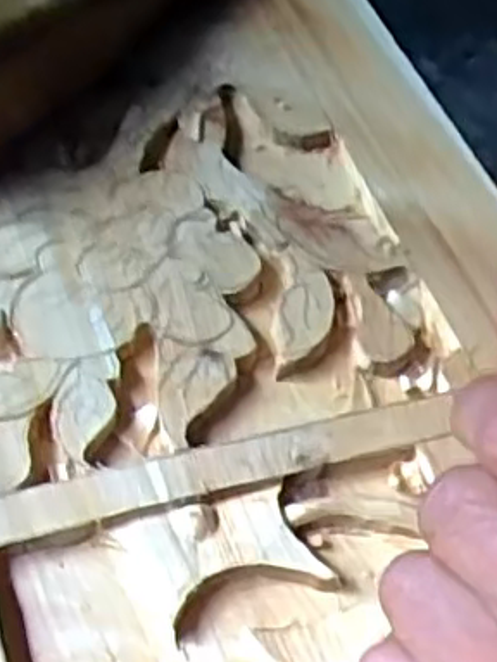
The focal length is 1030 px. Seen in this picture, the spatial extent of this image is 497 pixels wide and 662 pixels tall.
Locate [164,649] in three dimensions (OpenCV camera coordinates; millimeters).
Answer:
(-22, 83, 260)

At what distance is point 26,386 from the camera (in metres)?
0.303

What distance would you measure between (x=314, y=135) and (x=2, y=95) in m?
0.115

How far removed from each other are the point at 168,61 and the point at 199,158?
4.9 centimetres

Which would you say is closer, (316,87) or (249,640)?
(249,640)

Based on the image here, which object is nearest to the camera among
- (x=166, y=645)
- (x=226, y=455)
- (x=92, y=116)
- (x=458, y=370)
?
(x=166, y=645)

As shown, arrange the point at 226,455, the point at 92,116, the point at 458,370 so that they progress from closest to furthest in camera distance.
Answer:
the point at 226,455, the point at 458,370, the point at 92,116

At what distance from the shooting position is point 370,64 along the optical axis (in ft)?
1.371

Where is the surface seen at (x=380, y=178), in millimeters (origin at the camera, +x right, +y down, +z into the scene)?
(46, -53, 374)

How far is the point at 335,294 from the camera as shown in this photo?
1.124 feet

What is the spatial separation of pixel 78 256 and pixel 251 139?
0.091 m

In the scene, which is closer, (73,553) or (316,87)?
(73,553)

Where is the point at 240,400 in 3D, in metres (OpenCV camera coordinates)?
(-0.002, 0.021, 0.318)

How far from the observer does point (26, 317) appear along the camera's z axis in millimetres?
319

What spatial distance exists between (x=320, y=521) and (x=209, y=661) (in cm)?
5.1

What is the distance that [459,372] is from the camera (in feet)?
1.070

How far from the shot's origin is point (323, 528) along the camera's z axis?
28.6 centimetres

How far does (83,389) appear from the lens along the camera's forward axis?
30.3cm

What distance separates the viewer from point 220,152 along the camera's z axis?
37.4 cm

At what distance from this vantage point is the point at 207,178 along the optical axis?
0.366 metres

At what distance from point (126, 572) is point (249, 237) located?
0.131 metres

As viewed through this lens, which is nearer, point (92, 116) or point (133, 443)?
point (133, 443)

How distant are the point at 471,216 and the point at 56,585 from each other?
0.626 feet
